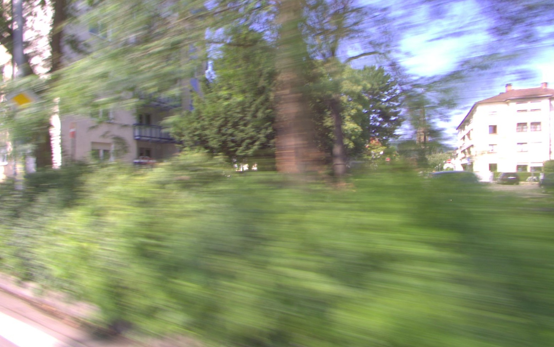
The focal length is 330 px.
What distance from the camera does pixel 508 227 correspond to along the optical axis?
3957mm

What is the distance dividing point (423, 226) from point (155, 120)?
28.1 m

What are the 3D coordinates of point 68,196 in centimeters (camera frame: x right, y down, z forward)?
(-357, 38, 574)

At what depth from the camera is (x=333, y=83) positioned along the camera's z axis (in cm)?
197

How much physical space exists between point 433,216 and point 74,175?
6418mm

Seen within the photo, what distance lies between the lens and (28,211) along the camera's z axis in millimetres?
5291

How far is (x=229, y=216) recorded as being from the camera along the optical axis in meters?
2.82

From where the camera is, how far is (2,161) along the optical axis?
24817 mm

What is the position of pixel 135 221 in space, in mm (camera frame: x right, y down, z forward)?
(-1393, 451, 3294)

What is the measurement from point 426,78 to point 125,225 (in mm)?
2995

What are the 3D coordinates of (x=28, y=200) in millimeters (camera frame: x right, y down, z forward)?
(-4244, 442, 5727)

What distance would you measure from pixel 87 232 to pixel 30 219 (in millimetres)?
2048

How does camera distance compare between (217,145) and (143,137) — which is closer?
(217,145)

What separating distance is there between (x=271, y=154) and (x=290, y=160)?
721 inches

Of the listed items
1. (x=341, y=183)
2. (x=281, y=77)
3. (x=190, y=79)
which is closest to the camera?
(x=281, y=77)

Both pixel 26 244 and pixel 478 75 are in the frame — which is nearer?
pixel 478 75

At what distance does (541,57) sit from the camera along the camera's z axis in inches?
113

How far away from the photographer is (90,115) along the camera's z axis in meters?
4.13

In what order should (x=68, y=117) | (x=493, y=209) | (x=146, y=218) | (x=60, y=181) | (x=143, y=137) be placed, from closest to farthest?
(x=493, y=209) → (x=146, y=218) → (x=68, y=117) → (x=60, y=181) → (x=143, y=137)

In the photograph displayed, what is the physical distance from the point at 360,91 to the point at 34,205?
5.98 meters

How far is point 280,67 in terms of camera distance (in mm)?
1994

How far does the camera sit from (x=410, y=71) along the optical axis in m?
2.28

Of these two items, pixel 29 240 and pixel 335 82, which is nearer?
pixel 335 82
